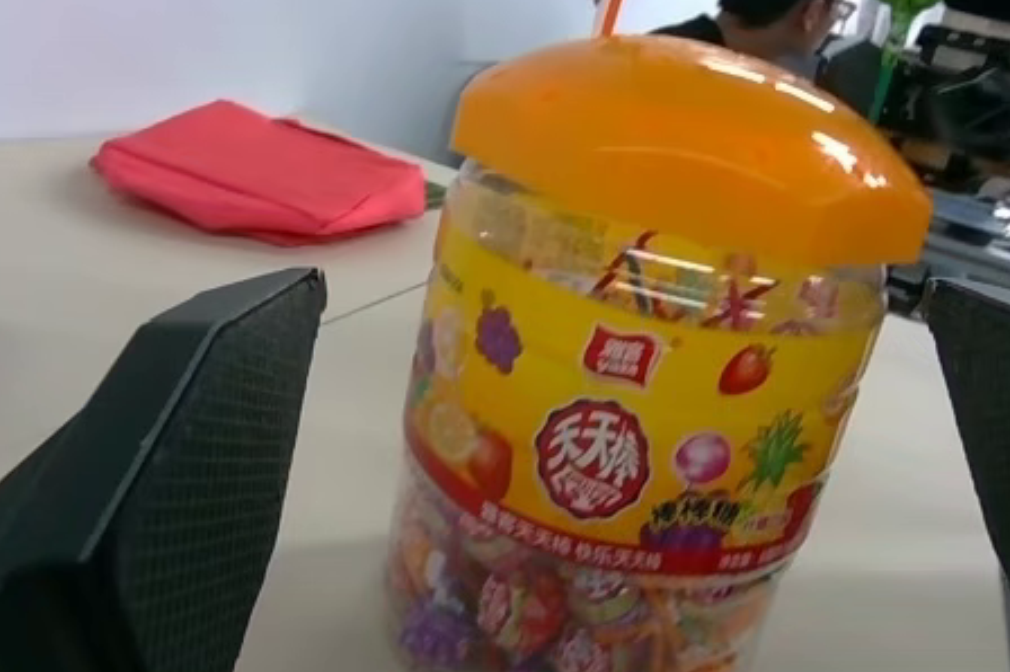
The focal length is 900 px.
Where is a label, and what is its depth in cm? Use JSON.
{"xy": [616, 438], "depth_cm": 20.9}
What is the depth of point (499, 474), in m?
0.223
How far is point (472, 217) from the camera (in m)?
0.226
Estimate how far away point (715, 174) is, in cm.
19.8
